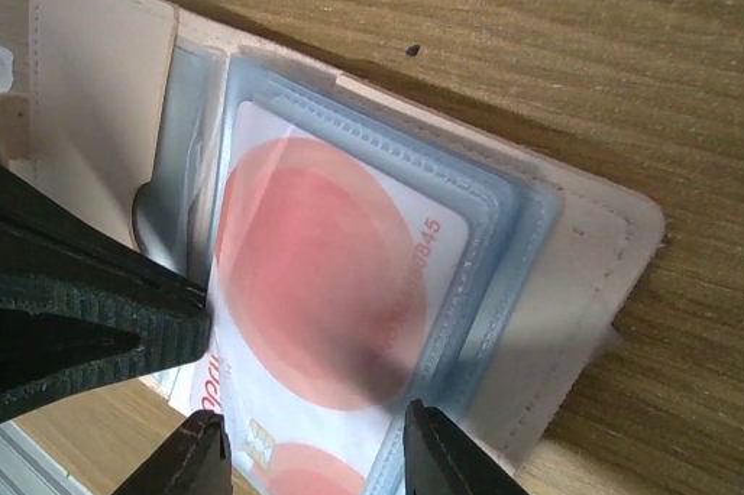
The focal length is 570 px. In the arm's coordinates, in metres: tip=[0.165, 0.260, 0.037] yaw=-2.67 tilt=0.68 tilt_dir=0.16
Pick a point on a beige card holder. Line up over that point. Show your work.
Beige card holder: at (104, 36)
Spot straight below the gripper: (372, 397)
Offset right in the image ~ -0.085 m
Offset up in the image ~ 0.071 m
Image right, in the arm's axes = (cos(yaw), sin(yaw)) = (cos(-2.67), sin(-2.67)) = (-0.891, -0.454)
Image up, in the arm's axes = (-sin(yaw), cos(yaw)) = (0.454, -0.891)
Move = offset right * image right + offset up * image up = -0.085 * (-0.891, -0.454) + 0.071 * (0.454, -0.891) = (0.108, -0.025) m
Goal = tip + move = (0.165, 0.260) + (0.108, -0.025) = (0.273, 0.235) m
Length of the move = sqrt(0.108**2 + (-0.025)**2) = 0.111 m
Already lined up (within 0.02 m)? 0.111 >= 0.02, so no
